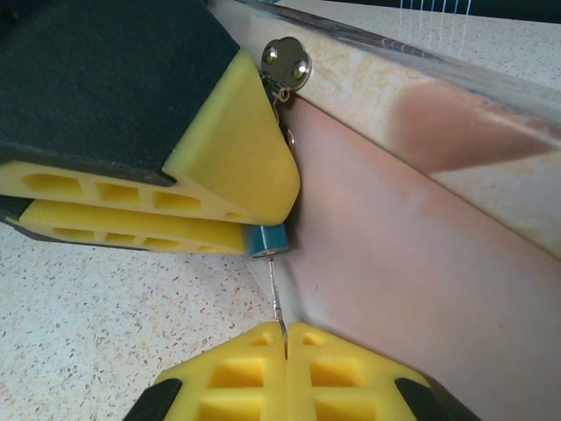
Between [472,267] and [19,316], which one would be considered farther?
[19,316]

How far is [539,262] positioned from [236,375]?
2.37 inches

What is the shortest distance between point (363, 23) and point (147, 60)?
1.799ft

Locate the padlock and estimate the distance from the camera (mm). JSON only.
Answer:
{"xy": [266, 239], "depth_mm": 90}

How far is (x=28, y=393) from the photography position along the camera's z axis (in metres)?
0.20

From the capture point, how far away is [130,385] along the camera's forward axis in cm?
19.0

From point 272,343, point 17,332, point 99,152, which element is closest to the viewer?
point 99,152

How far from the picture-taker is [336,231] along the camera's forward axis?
8.3 cm

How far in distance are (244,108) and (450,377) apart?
0.07 meters

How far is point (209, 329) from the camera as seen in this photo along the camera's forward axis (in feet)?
0.68

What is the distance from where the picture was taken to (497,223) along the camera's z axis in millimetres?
55

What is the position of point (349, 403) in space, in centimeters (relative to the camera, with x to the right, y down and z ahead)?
(1.2, 3.3, 5.9)

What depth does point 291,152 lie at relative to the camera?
0.302ft

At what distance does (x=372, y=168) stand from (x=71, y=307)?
244 millimetres

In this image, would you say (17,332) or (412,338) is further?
(17,332)

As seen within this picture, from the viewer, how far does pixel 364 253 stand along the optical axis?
7.7 centimetres

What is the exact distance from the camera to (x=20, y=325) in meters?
0.23

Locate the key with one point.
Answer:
(277, 303)

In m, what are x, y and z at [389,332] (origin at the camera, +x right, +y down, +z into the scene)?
(0.023, 0.025, 0.072)
